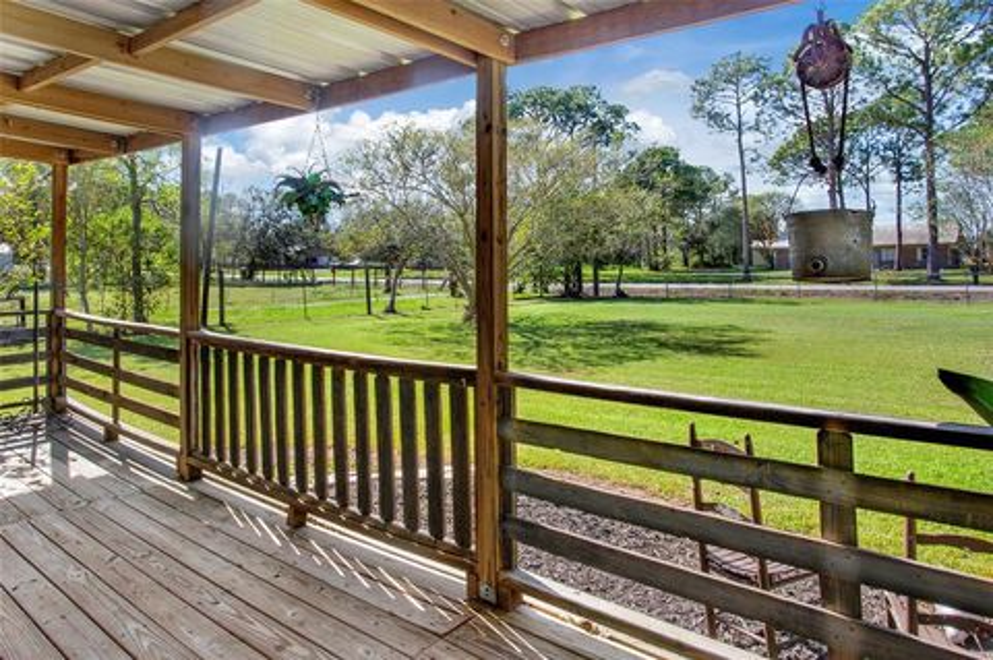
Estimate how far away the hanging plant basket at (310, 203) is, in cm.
268.8
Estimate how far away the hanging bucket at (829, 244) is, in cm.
148.7
